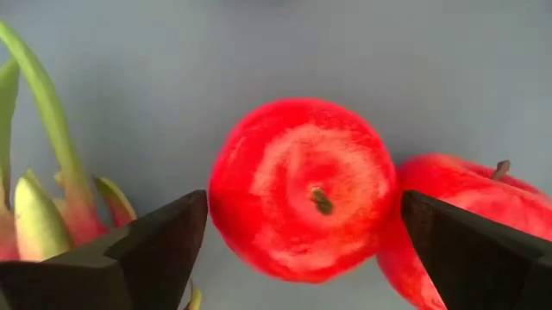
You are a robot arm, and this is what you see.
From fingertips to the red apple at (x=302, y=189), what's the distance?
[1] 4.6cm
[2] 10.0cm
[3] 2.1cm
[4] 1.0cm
3
